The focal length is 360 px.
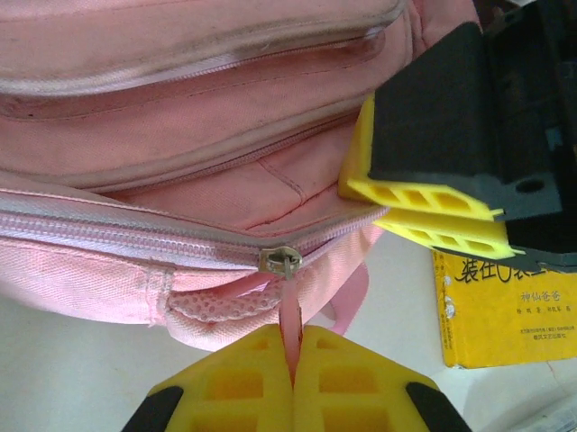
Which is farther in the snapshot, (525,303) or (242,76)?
(525,303)

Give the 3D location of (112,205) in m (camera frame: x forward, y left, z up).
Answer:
(0.097, 0.049, 0.003)

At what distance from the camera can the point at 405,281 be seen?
218 mm

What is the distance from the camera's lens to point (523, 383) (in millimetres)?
230

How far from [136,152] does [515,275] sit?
23.7 cm

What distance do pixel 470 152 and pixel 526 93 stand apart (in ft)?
0.075

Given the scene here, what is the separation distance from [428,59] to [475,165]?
47 mm

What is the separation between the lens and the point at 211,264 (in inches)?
4.15

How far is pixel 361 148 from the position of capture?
0.116m

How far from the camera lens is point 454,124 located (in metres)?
0.093

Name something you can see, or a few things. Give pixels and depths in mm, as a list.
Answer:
- yellow paperback book [505, 315]: 221 mm

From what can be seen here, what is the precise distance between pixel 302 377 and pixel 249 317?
0.053 metres

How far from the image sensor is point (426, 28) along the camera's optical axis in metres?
0.178

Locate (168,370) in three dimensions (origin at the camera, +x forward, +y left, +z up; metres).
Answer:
(0.166, 0.057, -0.073)

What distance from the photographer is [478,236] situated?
0.116 m

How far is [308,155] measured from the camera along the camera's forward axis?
140 millimetres

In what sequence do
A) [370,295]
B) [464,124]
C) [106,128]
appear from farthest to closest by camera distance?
1. [370,295]
2. [106,128]
3. [464,124]

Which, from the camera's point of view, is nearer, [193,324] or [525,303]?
[193,324]
